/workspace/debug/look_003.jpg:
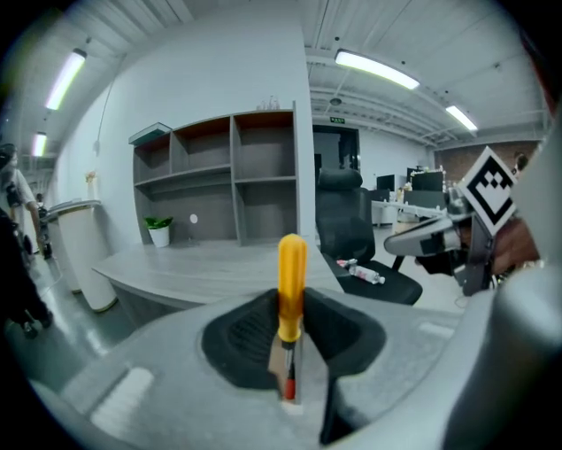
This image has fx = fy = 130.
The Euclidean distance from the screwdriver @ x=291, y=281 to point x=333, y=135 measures 4.02 meters.
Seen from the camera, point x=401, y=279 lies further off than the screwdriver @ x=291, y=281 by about 0.47 meters.
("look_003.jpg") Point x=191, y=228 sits 0.66 meters from the camera.
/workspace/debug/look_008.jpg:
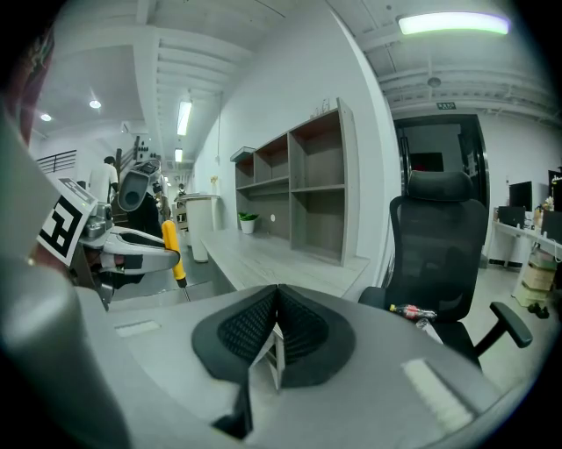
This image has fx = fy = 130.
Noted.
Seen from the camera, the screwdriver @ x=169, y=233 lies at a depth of 0.16 meters.
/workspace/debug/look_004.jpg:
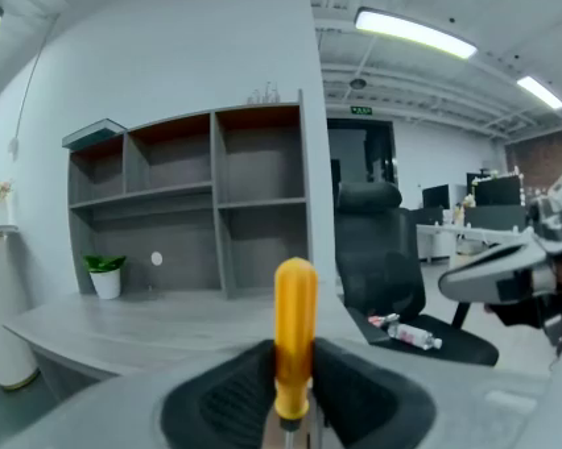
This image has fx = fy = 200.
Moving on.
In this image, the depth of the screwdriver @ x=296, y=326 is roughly 0.09 meters.
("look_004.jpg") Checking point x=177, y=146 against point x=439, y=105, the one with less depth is point x=177, y=146.
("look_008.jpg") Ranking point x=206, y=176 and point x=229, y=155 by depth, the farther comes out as point x=206, y=176.
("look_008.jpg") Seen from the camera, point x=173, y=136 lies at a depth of 2.48 meters.
